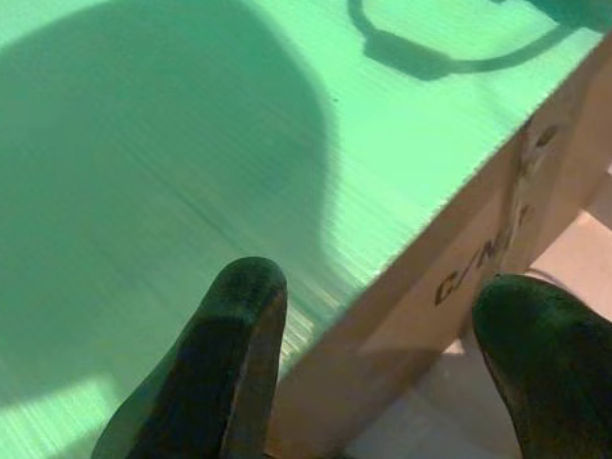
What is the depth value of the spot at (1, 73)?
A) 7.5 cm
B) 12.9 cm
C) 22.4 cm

C

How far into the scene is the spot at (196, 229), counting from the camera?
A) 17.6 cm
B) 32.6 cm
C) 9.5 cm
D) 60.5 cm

A

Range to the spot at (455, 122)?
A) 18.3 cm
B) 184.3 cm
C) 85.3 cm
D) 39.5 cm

A

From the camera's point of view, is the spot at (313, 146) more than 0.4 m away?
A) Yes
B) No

B

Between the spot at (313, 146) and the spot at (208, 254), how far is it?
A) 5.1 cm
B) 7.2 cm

A

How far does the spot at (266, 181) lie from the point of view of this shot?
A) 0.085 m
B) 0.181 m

B

